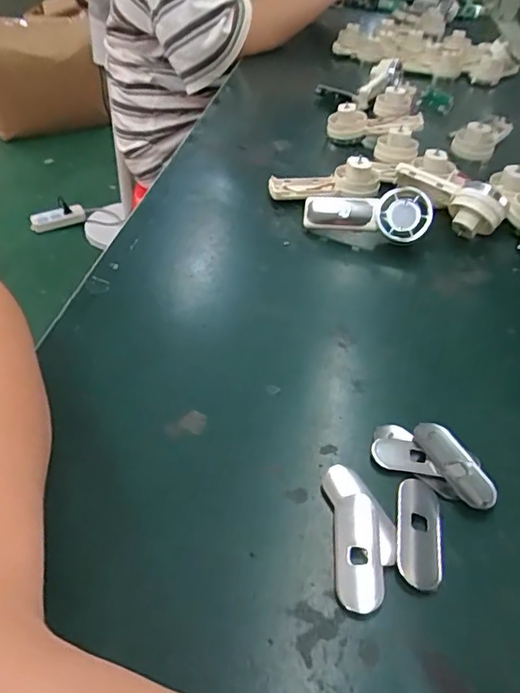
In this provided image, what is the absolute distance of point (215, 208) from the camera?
44.6cm

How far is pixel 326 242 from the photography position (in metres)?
0.42

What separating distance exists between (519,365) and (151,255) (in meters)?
0.26

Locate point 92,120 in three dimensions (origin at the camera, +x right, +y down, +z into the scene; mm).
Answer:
(-576, -776, 1846)

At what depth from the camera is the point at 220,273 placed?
0.38m

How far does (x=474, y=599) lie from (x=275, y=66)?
2.503 feet

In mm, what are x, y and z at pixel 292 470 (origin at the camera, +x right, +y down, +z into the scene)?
(16, 60, 261)

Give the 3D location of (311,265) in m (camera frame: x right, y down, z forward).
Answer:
(0.038, -0.060, 0.395)

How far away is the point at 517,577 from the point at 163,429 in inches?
6.91

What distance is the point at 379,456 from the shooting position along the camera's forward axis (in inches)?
10.41

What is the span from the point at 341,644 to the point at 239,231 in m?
0.30

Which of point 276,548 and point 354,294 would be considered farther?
point 354,294

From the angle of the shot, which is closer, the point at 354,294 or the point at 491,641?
the point at 491,641

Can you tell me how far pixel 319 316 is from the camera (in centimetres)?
34.5

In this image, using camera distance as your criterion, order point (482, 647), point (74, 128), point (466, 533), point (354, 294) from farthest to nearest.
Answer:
point (74, 128) → point (354, 294) → point (466, 533) → point (482, 647)

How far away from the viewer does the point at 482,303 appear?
14.28 inches

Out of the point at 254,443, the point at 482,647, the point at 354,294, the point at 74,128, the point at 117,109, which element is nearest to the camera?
the point at 482,647

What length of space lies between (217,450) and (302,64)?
0.68 metres

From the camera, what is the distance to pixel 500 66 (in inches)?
27.67

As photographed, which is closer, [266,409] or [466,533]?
[466,533]

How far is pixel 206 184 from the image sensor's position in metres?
0.47

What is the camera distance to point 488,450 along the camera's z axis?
26.8 cm

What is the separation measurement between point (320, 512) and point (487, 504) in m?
0.08
